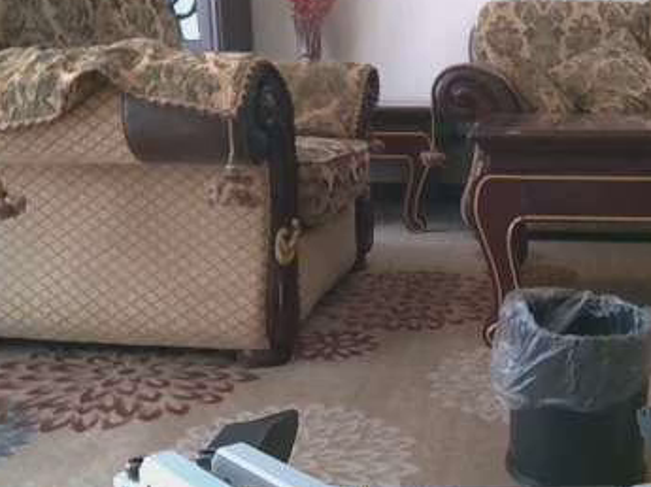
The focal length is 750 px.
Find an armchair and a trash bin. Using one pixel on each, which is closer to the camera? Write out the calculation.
Armchair: pixel (176, 225), depth ≈ 157.6 cm
Trash bin: pixel (578, 355), depth ≈ 107.9 cm
Depths: 107.9 < 157.6
Closer to the camera: trash bin
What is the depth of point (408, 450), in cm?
128.5
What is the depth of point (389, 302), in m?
2.107
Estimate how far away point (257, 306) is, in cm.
157.7
